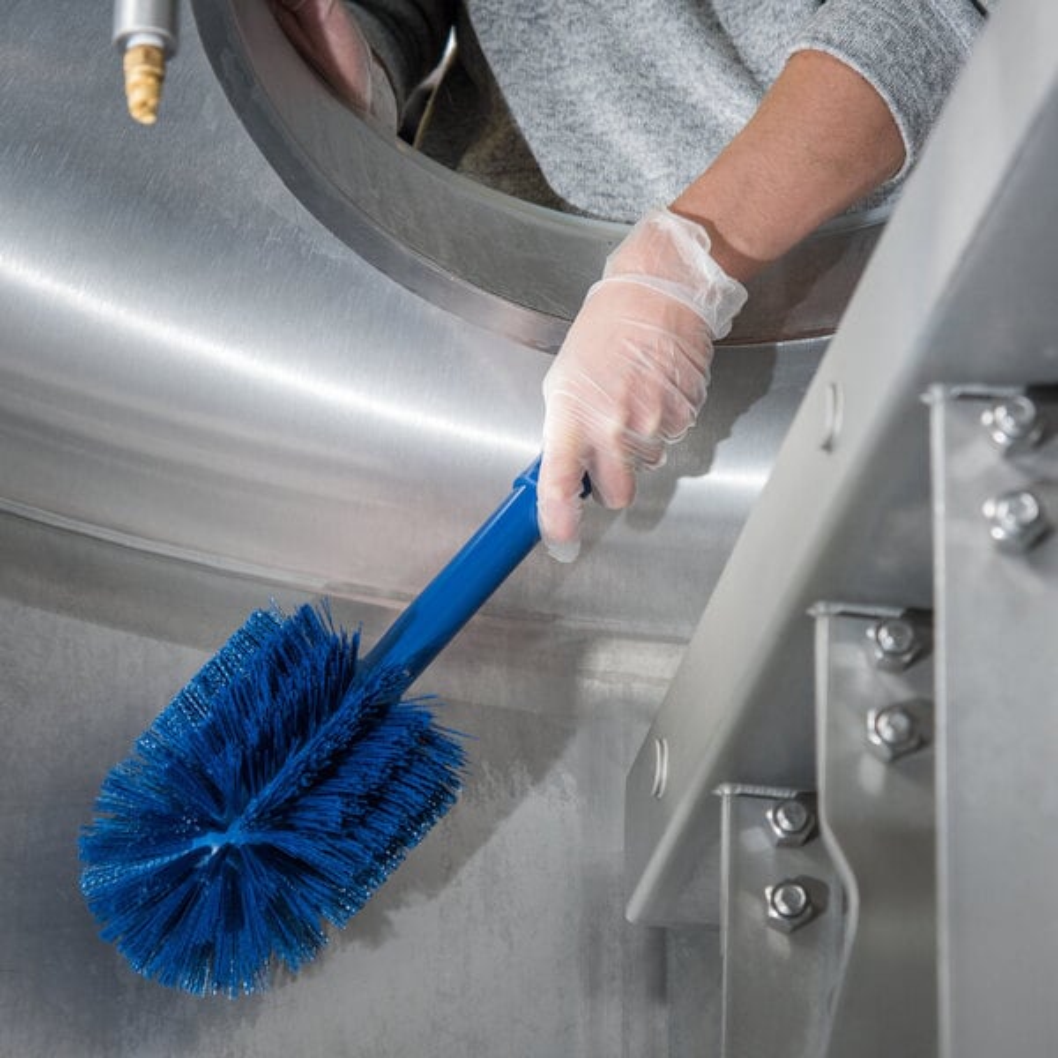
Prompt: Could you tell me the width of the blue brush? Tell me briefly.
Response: Around 5 inches across.

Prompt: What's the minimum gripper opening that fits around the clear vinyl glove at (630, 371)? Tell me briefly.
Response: 3 inches wide.

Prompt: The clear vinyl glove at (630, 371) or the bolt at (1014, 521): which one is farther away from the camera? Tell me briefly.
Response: Farther: the clear vinyl glove

